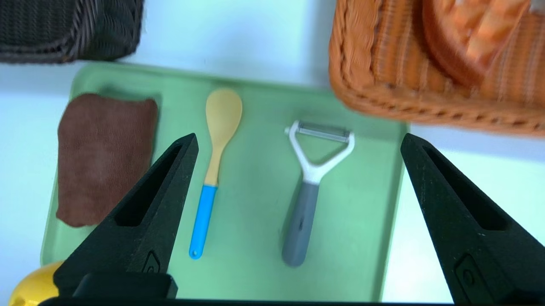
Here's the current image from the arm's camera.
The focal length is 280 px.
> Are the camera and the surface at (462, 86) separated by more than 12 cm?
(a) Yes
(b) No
a
